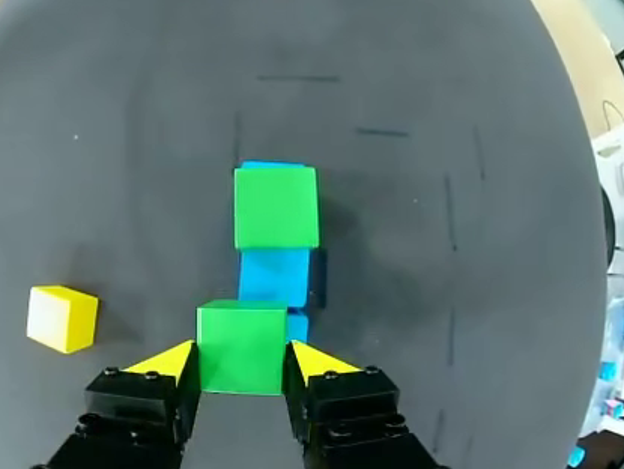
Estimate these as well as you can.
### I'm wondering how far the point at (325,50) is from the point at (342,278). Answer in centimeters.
14.7 centimeters

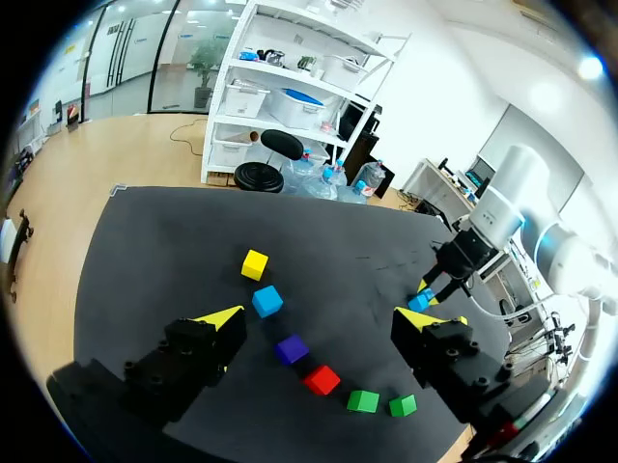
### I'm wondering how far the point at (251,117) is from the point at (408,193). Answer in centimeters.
250.4 centimeters

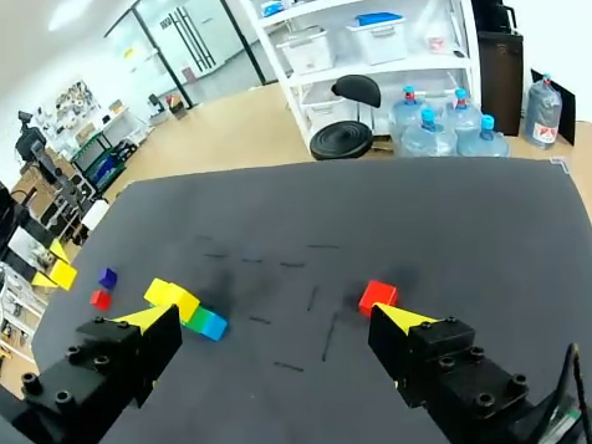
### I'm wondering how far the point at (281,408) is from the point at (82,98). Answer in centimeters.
475.0 centimeters

